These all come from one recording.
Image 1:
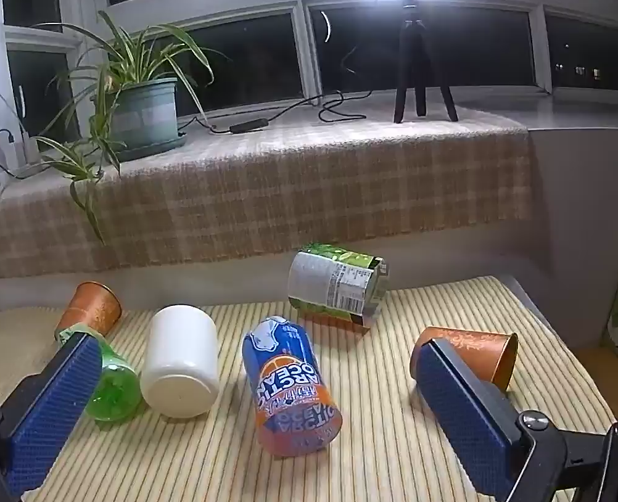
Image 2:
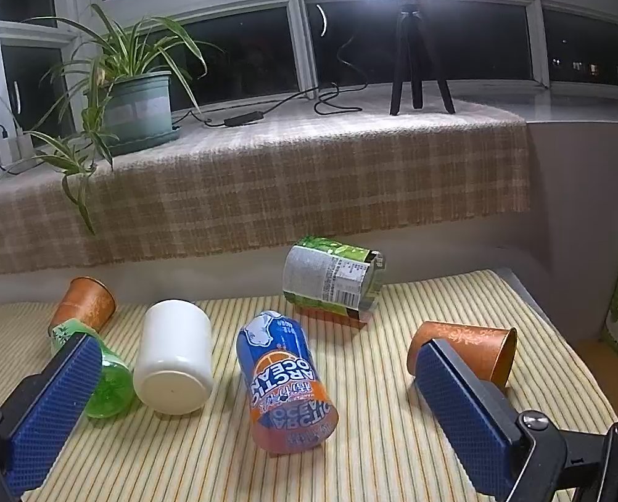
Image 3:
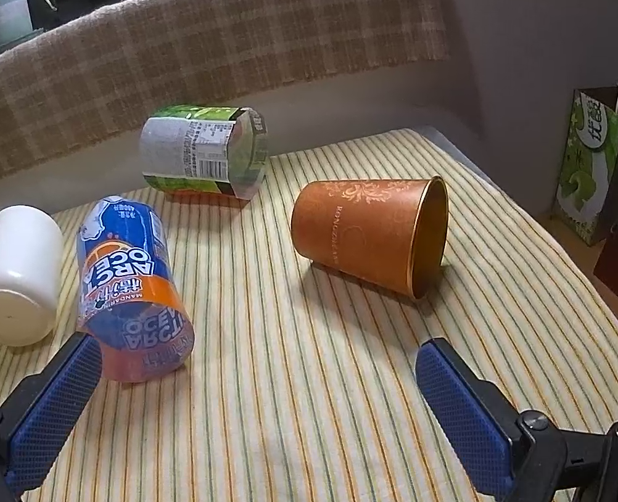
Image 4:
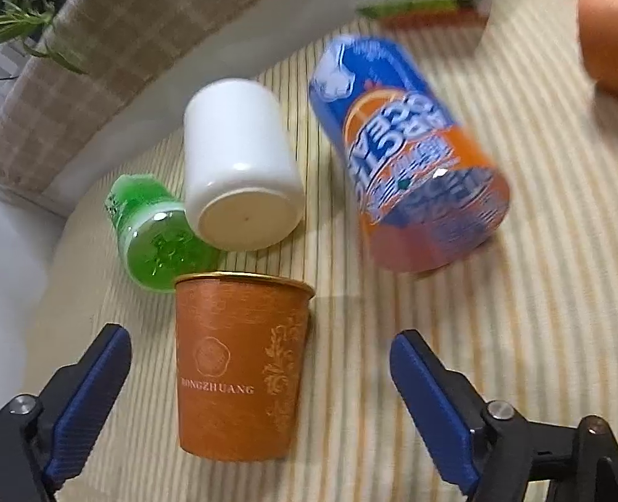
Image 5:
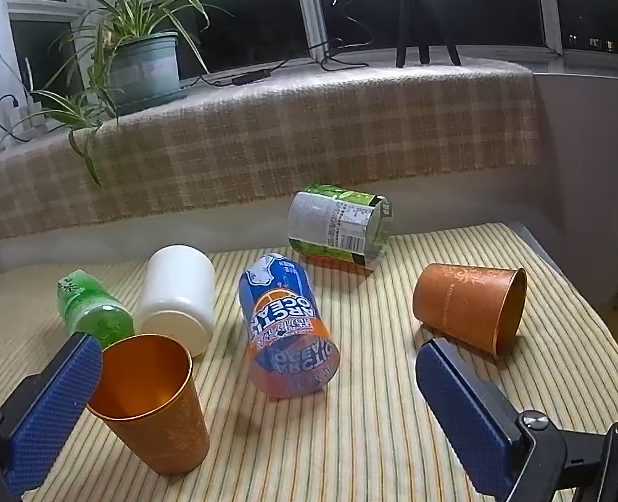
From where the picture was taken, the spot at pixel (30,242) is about 50.3 cm away.
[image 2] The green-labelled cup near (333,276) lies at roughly 40.1 cm from the camera.
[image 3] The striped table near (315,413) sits 18.4 cm from the camera.
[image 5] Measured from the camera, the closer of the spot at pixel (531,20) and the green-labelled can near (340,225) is the green-labelled can near (340,225).
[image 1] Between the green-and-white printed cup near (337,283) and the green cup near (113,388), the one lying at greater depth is the green-and-white printed cup.
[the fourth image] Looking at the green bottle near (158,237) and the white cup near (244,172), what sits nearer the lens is the white cup.
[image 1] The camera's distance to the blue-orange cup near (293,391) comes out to 27.0 cm.
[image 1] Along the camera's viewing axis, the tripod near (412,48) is 49.9 cm out.
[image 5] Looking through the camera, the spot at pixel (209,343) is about 32.1 cm away.
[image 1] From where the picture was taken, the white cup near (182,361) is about 30.4 cm away.
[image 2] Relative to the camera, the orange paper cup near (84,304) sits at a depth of 40.8 cm.
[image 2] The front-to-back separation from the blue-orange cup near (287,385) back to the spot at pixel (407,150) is 17.8 cm.
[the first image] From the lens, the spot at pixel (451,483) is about 23.9 cm away.
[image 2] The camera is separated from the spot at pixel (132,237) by 46.9 cm.
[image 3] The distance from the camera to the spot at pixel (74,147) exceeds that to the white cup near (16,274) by 14.8 cm.
